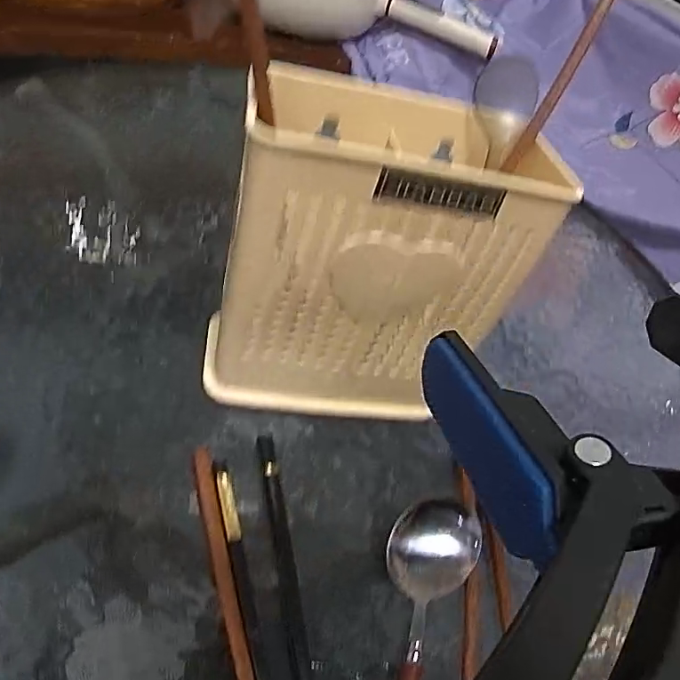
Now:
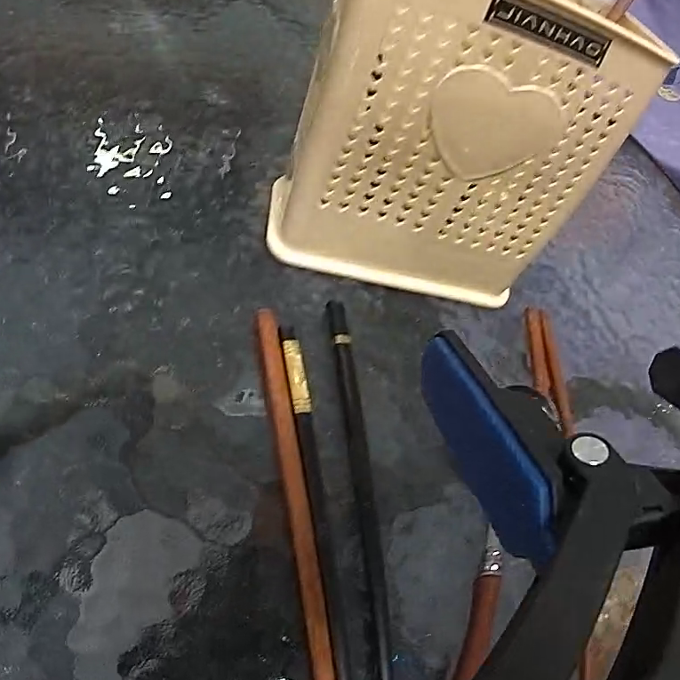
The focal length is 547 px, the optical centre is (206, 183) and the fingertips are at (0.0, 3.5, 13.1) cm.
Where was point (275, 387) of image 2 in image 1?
[209, 518]
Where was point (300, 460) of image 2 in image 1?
[233, 582]
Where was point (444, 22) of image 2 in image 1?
[335, 204]
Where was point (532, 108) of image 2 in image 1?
[428, 265]
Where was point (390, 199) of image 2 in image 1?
[306, 348]
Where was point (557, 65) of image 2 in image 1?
[452, 220]
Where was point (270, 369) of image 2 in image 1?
[205, 503]
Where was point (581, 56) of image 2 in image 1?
[476, 210]
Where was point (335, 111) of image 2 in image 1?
[246, 280]
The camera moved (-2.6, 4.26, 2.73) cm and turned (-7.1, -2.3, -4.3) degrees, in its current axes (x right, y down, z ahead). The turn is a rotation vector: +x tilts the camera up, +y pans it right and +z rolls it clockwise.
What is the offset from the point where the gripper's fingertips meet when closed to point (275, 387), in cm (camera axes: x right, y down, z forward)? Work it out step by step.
Match in image 1: (209, 518)
Lens distortion: too large to triangulate
Depth by eye ≈ 19.8 cm
Right of the camera ≈ 2.6 cm
Down from the camera ≈ 7.8 cm
Offset = (right, down, depth) − fingertips = (2.6, 7.8, 19.8) − (0.0, 3.5, 13.1) = (2.6, 4.3, 6.7) cm
Between the fingers? no
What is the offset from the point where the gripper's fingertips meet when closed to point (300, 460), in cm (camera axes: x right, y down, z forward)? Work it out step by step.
Match in image 1: (233, 582)
Lens distortion: too large to triangulate
Depth by eye ≈ 17.6 cm
Right of the camera ≈ 3.4 cm
Down from the camera ≈ 10.0 cm
Offset = (right, down, depth) − fingertips = (3.4, 10.0, 17.6) − (0.0, 3.5, 13.1) = (3.4, 6.5, 4.5) cm
Between the fingers? no
